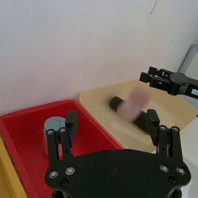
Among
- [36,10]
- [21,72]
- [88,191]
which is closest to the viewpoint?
[88,191]

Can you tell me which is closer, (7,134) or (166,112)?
(7,134)

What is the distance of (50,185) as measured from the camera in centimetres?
9.7

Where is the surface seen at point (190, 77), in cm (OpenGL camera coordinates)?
(47.1, 11.1, -80.6)

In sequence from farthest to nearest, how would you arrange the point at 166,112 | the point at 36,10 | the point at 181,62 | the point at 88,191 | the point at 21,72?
the point at 181,62, the point at 166,112, the point at 21,72, the point at 36,10, the point at 88,191

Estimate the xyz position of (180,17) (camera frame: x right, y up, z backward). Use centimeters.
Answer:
(28.9, 28.9, -55.9)

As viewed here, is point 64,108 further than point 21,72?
Yes

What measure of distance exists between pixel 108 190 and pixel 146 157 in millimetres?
34

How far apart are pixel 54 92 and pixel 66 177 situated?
32.9cm

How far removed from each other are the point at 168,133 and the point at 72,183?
92 millimetres

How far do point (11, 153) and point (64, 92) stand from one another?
0.195 m

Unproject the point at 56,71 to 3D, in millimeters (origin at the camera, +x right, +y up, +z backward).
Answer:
(-97, 63, -380)

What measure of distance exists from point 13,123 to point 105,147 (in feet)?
0.677

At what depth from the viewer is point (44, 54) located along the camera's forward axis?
13.28 inches

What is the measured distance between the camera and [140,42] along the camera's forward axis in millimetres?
507

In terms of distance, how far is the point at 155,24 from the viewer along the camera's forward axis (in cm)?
49.9

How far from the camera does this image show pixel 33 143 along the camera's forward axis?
0.380 m

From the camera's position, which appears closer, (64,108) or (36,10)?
(36,10)

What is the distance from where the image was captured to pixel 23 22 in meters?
0.281

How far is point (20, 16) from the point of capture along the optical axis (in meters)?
0.273

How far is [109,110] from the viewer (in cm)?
57.4

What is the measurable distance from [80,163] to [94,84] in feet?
1.289

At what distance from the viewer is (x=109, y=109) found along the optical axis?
0.574 metres
